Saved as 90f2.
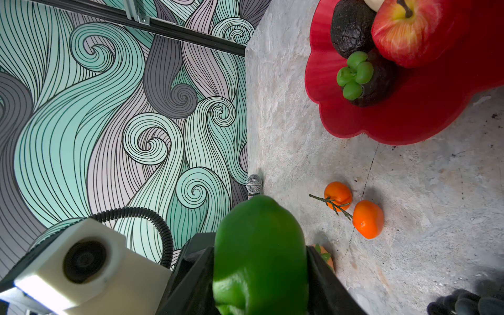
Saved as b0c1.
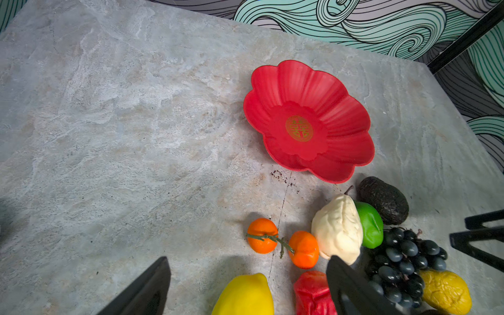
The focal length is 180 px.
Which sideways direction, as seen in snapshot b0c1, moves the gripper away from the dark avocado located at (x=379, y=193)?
Left
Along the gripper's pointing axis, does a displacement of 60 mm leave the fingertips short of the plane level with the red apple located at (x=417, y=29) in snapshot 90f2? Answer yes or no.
Yes
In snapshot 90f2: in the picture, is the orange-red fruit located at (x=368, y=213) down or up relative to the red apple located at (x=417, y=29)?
Down
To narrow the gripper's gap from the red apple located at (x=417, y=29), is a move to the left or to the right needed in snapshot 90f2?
Right
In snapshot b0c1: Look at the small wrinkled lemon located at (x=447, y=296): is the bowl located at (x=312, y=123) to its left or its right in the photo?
Left
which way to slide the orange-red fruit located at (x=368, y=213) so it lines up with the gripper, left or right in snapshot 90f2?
Left
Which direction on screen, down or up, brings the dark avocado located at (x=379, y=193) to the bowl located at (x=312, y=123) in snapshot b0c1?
Up
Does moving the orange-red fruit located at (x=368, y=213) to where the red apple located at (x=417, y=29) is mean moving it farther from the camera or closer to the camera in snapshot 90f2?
Closer
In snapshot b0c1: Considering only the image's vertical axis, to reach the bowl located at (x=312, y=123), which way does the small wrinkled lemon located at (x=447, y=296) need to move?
Up
